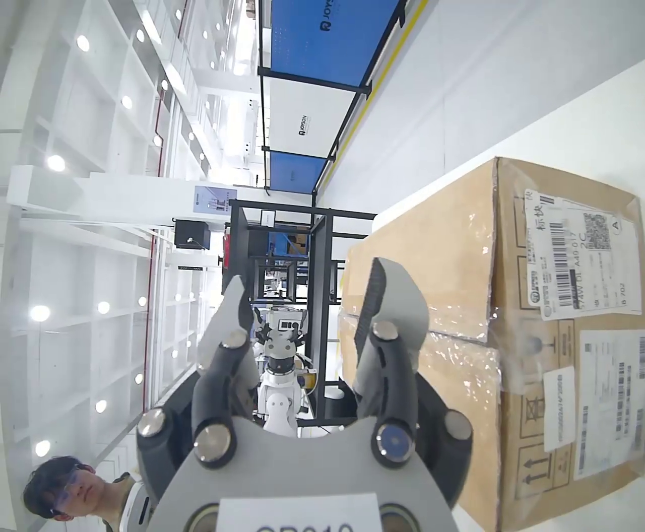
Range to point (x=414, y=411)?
6.6 cm
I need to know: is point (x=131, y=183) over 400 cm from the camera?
no
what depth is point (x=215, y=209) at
302.3 cm
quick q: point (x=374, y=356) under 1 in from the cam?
no
